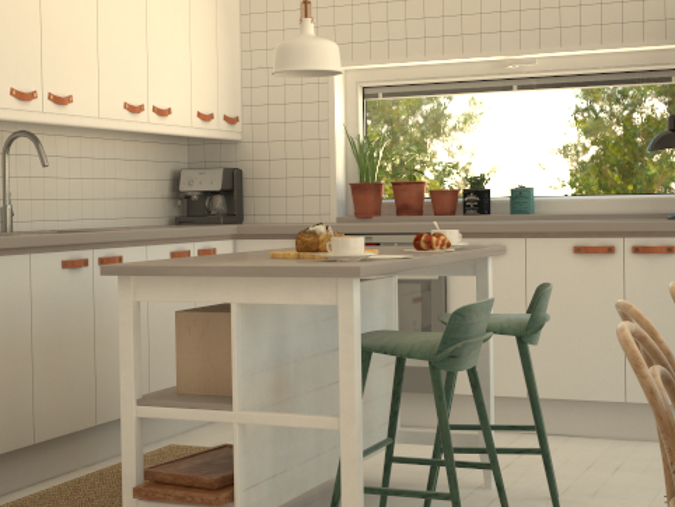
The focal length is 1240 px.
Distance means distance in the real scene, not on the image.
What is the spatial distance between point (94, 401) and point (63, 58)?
1.40 metres

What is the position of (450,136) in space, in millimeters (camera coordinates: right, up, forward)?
(569, 592, 6283)

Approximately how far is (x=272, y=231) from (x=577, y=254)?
143 cm

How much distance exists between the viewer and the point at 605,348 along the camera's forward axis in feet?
17.4

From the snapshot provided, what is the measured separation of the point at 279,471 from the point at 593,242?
85.6 inches

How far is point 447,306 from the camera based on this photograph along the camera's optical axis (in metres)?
5.56

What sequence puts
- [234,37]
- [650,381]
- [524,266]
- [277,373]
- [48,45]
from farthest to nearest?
[234,37] → [524,266] → [48,45] → [277,373] → [650,381]

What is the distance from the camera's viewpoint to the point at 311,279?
3.30 meters

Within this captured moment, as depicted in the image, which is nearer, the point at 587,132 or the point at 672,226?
the point at 672,226

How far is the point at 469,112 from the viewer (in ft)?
20.5

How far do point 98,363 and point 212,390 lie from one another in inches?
56.8

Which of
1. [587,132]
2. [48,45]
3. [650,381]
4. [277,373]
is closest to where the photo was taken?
[650,381]

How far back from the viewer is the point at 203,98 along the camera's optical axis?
6.14 m

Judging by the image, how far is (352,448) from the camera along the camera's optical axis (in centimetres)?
327

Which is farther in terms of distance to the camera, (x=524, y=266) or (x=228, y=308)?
(x=524, y=266)

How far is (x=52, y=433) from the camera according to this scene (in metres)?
4.62

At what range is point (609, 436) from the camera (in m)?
5.36

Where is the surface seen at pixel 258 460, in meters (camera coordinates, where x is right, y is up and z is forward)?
(-0.22, -0.58, 3.52)

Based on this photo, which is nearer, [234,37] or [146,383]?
[146,383]

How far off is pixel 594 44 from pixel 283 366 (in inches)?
112

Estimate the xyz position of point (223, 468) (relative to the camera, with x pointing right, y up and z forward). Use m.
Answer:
(-0.33, -0.62, 3.61)

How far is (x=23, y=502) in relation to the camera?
14.2 ft

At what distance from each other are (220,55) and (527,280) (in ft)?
6.63
